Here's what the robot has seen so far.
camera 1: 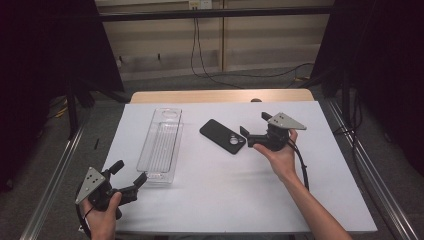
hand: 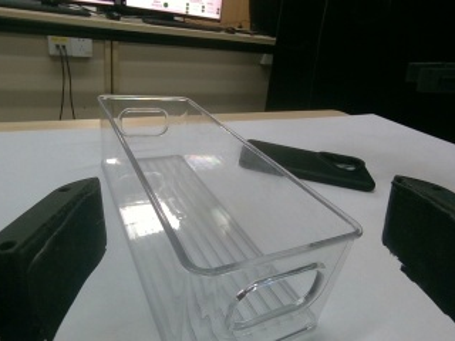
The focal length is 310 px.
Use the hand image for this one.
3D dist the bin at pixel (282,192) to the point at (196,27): 6 ft
